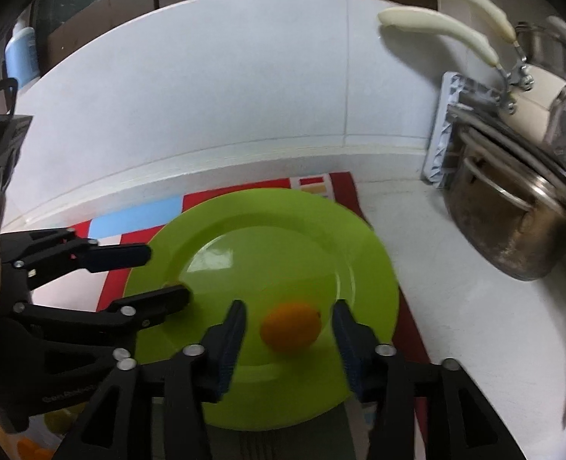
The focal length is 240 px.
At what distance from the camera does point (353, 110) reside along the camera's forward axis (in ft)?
0.802

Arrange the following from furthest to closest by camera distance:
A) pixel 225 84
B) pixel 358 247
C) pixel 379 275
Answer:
pixel 225 84 > pixel 358 247 > pixel 379 275

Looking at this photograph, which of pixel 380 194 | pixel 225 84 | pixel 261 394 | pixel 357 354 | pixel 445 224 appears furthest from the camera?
pixel 380 194

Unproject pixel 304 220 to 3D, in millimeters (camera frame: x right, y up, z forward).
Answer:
(20, 9, 220)

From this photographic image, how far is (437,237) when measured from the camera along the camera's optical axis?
21.7 centimetres

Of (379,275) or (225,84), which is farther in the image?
(225,84)

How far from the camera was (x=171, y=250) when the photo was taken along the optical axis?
7.98 inches

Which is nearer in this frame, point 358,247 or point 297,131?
point 358,247

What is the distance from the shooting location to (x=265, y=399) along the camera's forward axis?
0.357 ft

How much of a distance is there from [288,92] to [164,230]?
0.195 m

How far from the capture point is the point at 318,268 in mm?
188

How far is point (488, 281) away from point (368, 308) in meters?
0.152

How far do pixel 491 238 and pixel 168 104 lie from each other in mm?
371

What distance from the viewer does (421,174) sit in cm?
29.4

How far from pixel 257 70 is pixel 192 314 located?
0.238m

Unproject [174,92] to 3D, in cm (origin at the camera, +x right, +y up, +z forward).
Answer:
(-11.7, 14.9, 20.3)

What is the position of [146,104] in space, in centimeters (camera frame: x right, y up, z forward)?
(-15.2, 14.1, 20.3)

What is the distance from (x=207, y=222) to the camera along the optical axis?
0.748ft

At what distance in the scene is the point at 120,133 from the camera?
21.6cm

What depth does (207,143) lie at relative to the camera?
0.825 ft

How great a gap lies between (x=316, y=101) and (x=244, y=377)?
0.879ft

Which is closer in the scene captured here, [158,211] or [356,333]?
[356,333]

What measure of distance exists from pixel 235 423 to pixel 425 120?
37.6 cm
